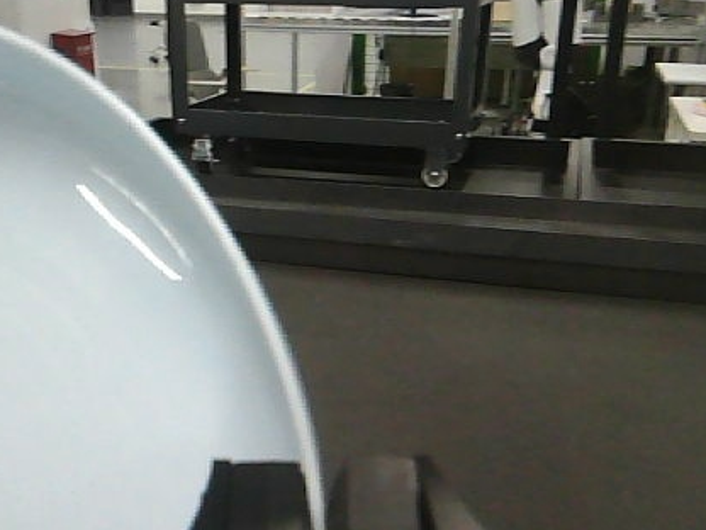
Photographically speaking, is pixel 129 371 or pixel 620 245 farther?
pixel 620 245

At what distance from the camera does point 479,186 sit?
1618mm

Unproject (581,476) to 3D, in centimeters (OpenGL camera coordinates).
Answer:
(18.8, -17.5, -70.2)

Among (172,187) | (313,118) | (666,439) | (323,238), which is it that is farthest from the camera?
(313,118)

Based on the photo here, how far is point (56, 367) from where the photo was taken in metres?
0.163

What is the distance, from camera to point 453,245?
107.1 centimetres

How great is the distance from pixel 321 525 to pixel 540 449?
0.675 meters

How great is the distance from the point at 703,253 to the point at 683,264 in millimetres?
25

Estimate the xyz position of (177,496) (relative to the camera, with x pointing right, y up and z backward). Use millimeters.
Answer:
(-33, -44, -156)

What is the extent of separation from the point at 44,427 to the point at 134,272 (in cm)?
3.6

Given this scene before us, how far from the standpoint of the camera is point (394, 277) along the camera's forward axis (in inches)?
42.93

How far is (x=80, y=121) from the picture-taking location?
0.155m

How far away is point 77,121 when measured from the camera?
0.155 meters

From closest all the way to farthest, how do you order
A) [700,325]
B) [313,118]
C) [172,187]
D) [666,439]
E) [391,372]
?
[172,187] → [666,439] → [391,372] → [700,325] → [313,118]

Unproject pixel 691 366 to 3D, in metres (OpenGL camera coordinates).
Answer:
(0.349, -0.105, -0.886)

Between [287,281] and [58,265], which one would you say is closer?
[58,265]

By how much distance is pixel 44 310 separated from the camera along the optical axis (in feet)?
0.539

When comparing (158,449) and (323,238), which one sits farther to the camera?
(323,238)

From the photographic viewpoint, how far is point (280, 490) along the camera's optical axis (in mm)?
97

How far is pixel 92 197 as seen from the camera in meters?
0.162

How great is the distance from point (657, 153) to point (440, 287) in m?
0.796

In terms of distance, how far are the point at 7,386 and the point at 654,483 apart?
2.089 ft
